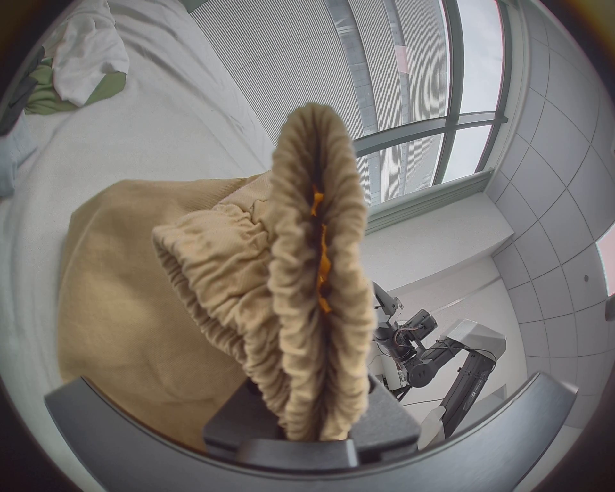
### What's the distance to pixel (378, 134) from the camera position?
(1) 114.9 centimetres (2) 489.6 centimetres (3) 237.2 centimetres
(1)

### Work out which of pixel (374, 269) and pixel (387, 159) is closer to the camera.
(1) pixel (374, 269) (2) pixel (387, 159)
(2)

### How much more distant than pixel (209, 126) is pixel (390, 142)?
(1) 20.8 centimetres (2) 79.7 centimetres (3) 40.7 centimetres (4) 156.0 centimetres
(2)

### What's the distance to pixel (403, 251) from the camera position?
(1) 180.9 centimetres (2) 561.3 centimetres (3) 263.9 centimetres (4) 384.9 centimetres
(1)

